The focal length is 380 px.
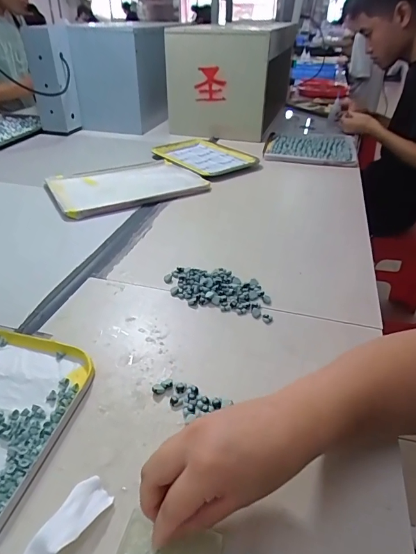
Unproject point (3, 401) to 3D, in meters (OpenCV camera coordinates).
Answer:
(-0.197, 0.120, 0.366)

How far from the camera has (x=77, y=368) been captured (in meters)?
0.401

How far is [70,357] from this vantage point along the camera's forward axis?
416mm

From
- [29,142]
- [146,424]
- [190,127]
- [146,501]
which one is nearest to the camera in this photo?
[146,501]

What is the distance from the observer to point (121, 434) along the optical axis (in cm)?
34.6

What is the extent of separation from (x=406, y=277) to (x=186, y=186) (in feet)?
4.399

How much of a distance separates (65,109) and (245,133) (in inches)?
22.14

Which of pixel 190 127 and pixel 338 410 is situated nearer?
pixel 338 410

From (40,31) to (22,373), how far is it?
1035 millimetres

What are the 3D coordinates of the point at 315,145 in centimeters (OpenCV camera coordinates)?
(30.5, -37.4, 108.1)

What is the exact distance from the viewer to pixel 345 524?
0.292m

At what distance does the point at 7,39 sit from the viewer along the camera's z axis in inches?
58.88

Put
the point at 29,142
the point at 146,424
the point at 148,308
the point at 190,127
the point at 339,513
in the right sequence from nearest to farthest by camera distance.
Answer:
the point at 339,513 < the point at 146,424 < the point at 148,308 < the point at 29,142 < the point at 190,127

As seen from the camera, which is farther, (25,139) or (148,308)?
(25,139)

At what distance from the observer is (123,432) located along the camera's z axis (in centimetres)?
34.7

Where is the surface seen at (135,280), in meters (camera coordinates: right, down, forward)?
(-0.105, 0.005, 0.548)

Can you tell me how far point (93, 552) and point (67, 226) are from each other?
0.542 metres

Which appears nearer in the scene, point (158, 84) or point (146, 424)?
point (146, 424)

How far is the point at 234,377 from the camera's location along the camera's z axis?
0.396 meters

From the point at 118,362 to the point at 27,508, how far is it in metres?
0.157

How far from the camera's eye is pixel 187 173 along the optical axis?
0.891 m

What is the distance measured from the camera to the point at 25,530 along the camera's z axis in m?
0.278

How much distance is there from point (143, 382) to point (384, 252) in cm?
112.7
